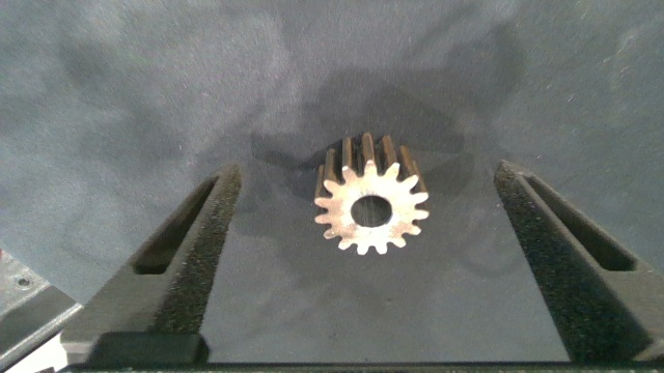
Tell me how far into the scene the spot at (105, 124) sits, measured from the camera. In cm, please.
~13.6 cm.
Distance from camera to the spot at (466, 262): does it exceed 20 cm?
No.
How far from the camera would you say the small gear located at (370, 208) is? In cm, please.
~13.1 cm.
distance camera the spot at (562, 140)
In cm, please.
~13.7 cm.
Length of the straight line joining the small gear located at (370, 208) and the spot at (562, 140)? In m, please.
~0.084 m.
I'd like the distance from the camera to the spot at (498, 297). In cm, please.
~18.6 cm.
